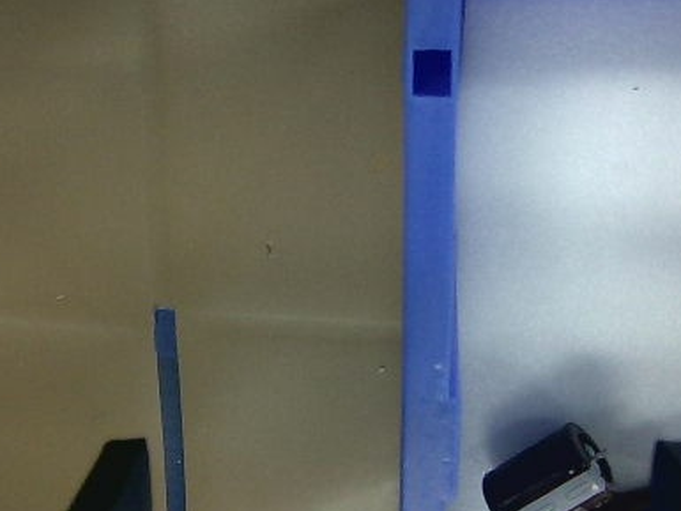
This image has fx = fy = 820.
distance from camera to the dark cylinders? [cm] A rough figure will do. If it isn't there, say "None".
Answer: ~31 cm
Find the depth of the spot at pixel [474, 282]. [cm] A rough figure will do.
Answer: ~31 cm
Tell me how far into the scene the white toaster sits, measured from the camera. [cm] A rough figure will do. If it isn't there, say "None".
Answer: None
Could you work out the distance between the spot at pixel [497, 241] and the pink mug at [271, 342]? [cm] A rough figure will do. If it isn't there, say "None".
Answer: None
